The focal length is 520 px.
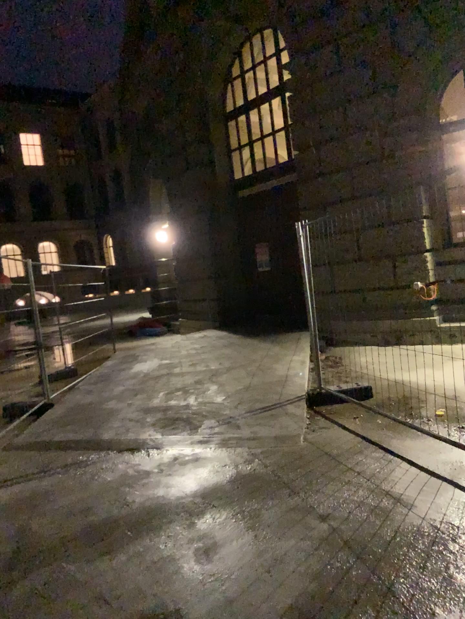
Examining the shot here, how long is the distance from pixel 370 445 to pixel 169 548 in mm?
1899

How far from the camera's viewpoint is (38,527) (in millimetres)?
3184

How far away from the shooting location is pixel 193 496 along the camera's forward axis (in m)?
3.38

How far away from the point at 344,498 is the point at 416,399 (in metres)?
1.15

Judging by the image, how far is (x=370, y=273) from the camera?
14.1ft

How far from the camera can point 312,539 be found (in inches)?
106

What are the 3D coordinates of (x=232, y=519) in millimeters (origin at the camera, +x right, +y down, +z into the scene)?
(6, 1256, 2984)

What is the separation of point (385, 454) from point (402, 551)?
1319mm

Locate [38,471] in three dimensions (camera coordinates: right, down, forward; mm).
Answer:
(-1564, 1373, 4195)

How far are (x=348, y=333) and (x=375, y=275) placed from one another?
0.76 m

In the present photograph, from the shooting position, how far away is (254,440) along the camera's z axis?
173 inches

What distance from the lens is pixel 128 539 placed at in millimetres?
2895

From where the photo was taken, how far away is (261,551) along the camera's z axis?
103 inches

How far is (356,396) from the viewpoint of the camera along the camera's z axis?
4578mm

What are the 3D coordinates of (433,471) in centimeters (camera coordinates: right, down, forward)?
(132, 111, 339)

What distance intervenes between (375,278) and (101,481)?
8.72 feet

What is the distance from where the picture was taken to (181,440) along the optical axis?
4.58 m
